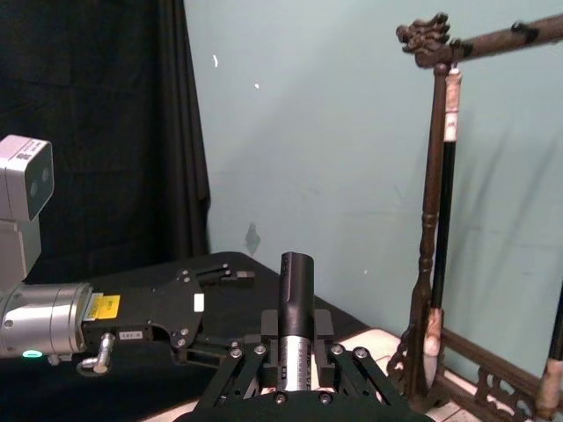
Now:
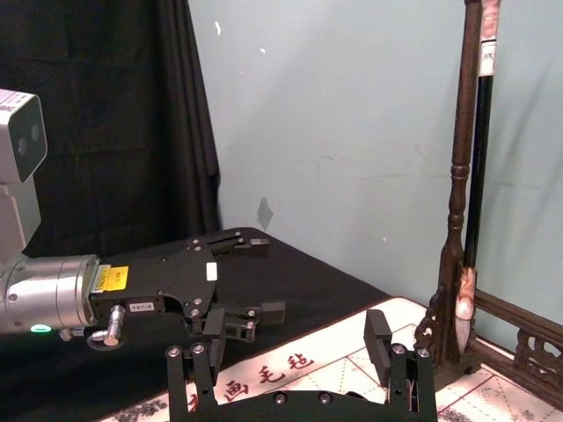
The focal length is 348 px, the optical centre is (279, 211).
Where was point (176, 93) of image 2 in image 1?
[172, 119]
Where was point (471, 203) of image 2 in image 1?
[439, 249]
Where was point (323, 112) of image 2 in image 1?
[311, 148]
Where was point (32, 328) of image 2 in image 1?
[25, 353]
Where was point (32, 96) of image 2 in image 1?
[45, 143]
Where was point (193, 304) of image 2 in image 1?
[180, 334]
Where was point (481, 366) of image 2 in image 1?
[449, 400]
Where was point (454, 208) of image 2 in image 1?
[424, 253]
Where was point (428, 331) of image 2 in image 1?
[399, 365]
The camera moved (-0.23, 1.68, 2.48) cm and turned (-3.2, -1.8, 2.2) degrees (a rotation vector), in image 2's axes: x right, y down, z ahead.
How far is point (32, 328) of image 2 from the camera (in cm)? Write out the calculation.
In image 1: (25, 353)
Lens distortion: small
Without the rotation = (25, 353) rotated by (3.2, 1.8, -2.2) degrees = (51, 337)
Parallax in x = 51 − 32 = 19 px
Pixels from centre = 51 − 279 = -228 px
Depth = (focal length × move right − pixels from centre × move ahead) / parallax = (348 × (-0.23) − (-228) × 2.48) / 19 = (-80.04 − (-565.44)) / 19 = 485.4 / 19 = 25.5 cm
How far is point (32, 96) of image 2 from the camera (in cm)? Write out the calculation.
In image 1: (45, 143)
Lens distortion: small
Without the rotation = (45, 143) rotated by (3.2, 1.8, -2.2) degrees = (55, 133)
Parallax in y = 133 − 96 = 37 px
Pixels from centre = 133 − 211 = -78 px
Depth = (focal length × move down − pixels from centre × move ahead) / parallax = (348 × 1.68 − (-78) × 2.48) / 37 = (584.64 − (-193.44)) / 37 = 778.08 / 37 = 21.0 cm
